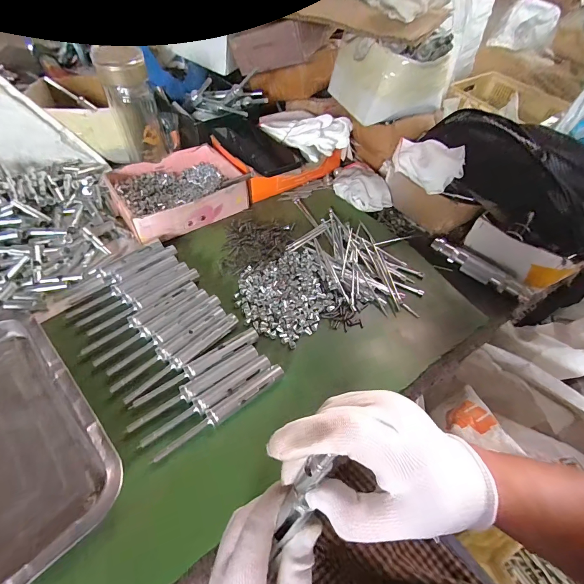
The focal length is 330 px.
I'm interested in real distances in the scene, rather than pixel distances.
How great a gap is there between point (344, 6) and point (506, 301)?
1.547ft

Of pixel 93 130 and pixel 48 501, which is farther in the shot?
pixel 93 130

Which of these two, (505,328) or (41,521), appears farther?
(505,328)

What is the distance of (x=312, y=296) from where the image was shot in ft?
1.39

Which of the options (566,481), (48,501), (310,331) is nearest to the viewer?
(566,481)

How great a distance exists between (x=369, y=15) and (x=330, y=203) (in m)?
0.26

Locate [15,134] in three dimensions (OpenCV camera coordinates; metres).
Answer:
(-0.442, -0.252, 0.521)

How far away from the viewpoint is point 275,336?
0.39 metres

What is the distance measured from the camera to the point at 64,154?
1.825 feet

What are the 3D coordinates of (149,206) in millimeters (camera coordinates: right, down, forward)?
(-217, -130, 498)

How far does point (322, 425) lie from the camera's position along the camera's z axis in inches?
6.58

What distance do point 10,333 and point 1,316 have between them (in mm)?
23

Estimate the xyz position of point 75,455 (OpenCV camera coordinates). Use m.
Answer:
(-0.202, 0.152, 0.304)

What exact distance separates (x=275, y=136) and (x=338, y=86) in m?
0.13

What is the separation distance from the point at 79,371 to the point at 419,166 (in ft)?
1.63

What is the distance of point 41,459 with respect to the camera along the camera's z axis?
0.30 m

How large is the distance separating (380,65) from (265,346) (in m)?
0.40

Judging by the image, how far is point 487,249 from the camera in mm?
458

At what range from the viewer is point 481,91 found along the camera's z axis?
1.45 metres

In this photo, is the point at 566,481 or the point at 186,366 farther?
the point at 186,366

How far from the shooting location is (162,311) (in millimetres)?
392

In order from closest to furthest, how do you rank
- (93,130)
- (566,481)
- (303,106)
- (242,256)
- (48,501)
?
(566,481) → (48,501) → (242,256) → (93,130) → (303,106)

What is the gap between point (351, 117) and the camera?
0.52 meters
